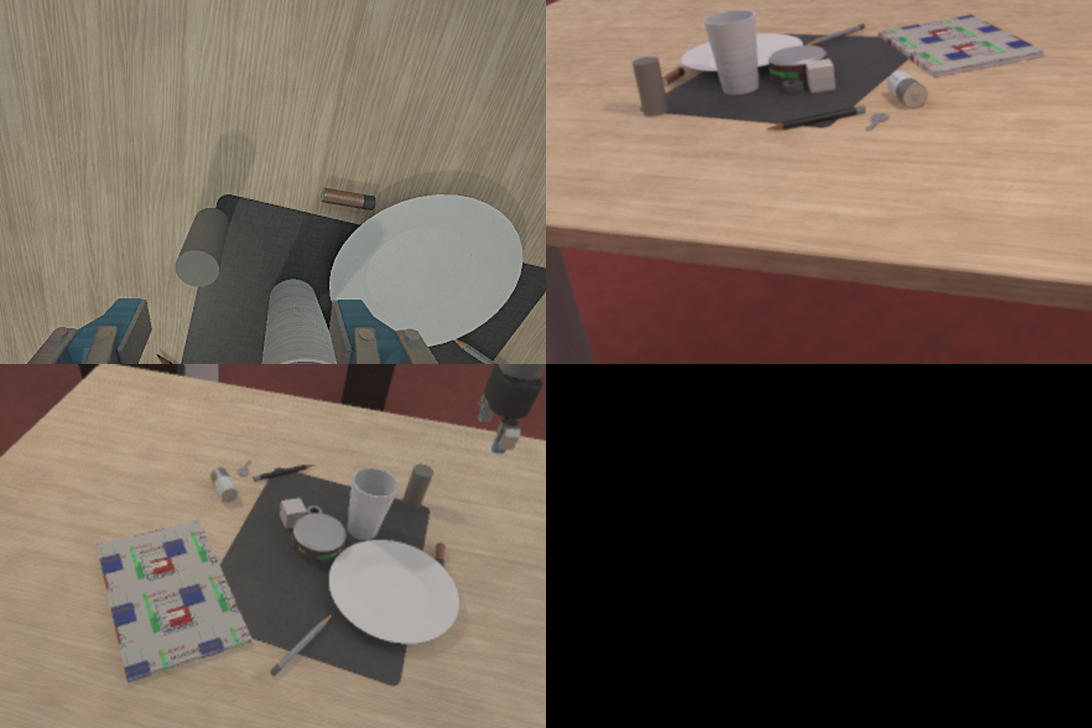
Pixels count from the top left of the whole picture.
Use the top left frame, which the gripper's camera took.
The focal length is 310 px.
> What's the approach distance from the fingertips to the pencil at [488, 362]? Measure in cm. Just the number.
17.3
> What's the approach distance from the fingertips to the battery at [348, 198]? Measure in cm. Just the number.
17.1
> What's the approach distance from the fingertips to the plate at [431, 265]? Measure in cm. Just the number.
17.8
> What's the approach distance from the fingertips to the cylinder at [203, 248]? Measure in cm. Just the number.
11.3
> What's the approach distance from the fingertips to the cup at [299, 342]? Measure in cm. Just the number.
9.2
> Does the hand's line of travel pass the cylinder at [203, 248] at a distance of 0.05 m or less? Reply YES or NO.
NO.
